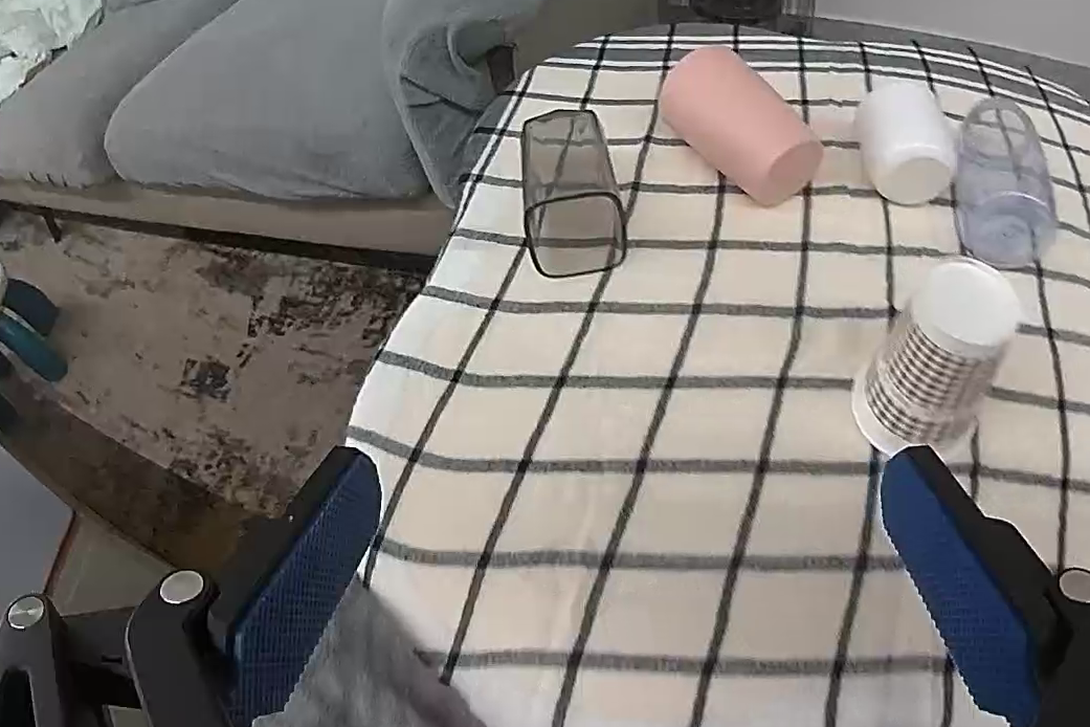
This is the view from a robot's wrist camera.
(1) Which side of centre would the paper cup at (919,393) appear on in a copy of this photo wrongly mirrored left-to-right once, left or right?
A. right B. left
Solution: B. left
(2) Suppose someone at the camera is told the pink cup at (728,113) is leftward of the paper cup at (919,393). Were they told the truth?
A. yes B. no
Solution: A. yes
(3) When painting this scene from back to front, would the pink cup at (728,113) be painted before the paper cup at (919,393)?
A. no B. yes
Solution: B. yes
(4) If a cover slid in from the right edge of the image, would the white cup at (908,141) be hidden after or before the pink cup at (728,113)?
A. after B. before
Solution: B. before
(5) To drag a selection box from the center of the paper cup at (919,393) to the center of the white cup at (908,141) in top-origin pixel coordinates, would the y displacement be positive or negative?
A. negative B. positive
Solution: A. negative
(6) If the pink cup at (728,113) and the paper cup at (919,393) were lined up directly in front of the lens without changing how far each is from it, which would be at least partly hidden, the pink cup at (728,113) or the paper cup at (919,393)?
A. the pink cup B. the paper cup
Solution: A. the pink cup
